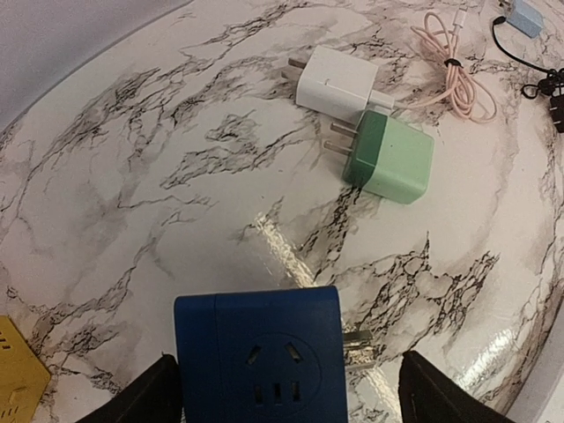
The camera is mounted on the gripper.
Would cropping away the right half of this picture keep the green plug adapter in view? no
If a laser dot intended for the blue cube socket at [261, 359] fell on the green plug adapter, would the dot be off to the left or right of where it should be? right
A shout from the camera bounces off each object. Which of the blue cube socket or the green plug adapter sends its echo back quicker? the blue cube socket
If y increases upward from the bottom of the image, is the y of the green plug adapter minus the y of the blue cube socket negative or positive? positive
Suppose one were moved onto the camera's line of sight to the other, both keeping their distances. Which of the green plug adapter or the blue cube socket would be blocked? the green plug adapter
